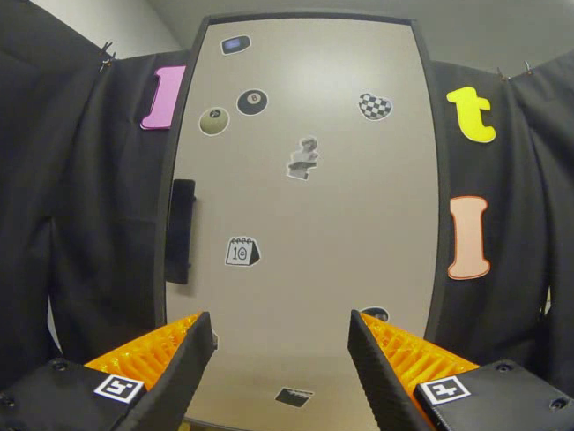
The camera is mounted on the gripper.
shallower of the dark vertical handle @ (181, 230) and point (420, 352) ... point (420, 352)
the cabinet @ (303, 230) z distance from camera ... 33.5cm
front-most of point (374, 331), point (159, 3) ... point (374, 331)
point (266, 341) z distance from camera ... 33.0cm
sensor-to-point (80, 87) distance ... 83.3cm
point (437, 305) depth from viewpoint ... 30.4cm
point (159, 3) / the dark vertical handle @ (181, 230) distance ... 252.8cm
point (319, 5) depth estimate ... 168.2cm
